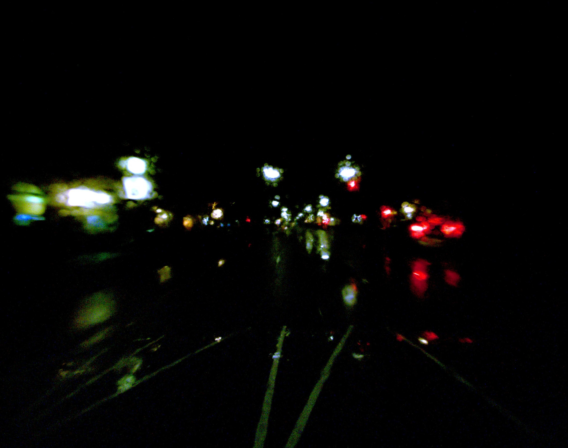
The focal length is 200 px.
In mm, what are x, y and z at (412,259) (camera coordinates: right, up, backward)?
(5795, -1523, -9060)

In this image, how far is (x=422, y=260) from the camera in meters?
9.41

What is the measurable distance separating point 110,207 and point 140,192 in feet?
17.4

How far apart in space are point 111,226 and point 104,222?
6.27ft

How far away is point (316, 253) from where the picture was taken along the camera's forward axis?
434 inches

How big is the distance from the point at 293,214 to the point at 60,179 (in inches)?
1159

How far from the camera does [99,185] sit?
39.4 feet

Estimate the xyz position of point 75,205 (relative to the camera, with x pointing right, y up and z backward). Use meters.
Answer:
(-11.44, 1.11, -10.87)

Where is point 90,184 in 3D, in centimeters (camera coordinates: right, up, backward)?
(-1142, 247, -1170)

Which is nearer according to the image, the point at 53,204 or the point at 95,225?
the point at 53,204

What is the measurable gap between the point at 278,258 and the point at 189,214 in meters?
17.1

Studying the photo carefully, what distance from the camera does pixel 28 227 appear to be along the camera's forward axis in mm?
9091

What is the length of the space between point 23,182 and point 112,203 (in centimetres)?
426

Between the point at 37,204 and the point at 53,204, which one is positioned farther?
the point at 37,204

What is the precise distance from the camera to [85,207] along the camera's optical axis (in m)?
11.0

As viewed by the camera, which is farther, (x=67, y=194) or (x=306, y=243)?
(x=306, y=243)

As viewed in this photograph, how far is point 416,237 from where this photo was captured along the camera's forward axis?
32.7 feet

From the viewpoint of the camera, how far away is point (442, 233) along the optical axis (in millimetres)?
9505

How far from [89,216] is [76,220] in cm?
353

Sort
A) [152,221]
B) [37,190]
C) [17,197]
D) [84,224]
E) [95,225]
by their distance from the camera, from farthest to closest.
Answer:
1. [152,221]
2. [95,225]
3. [84,224]
4. [37,190]
5. [17,197]

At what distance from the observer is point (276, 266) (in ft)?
26.5

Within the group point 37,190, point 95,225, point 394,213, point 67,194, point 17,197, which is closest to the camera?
point 17,197

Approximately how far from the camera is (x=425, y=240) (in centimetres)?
969
